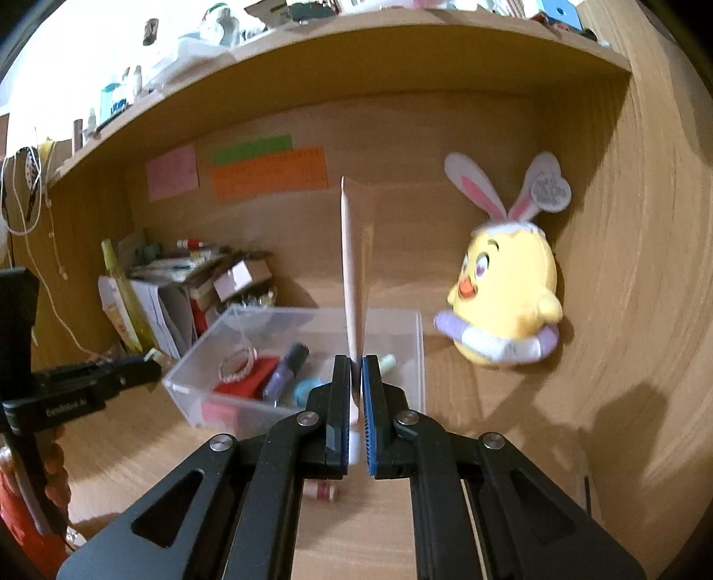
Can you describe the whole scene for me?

A black gripper reaches toward a wooden desk or shelf unit, with a clear plastic bin of small items in front of it. A yellow chick plush with bunny ears is against the wooden back on the right, and a cluttered pile of papers and boxes is on the left. Coloured sticky notes are stuck to the back panel, and more odds and ends line the shelf above.

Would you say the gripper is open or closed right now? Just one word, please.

Closed

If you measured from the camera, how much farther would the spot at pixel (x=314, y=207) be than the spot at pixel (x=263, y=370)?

6.2 centimetres

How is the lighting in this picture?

Bright at upper left, with soft shadows

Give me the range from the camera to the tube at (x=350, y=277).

10.8 centimetres

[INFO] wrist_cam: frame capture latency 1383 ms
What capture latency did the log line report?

1383 ms

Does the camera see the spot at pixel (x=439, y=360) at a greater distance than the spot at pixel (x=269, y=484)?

yes

